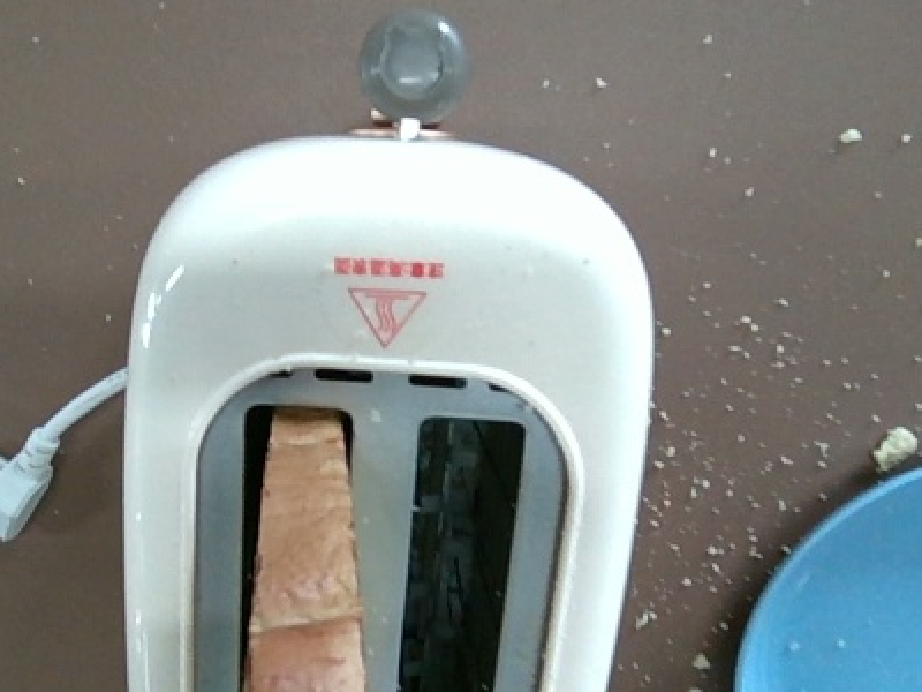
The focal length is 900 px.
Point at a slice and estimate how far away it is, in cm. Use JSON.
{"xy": [303, 660], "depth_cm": 16.4}
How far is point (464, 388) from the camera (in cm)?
20.7
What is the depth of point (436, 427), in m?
0.217
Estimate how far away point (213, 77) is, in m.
0.332
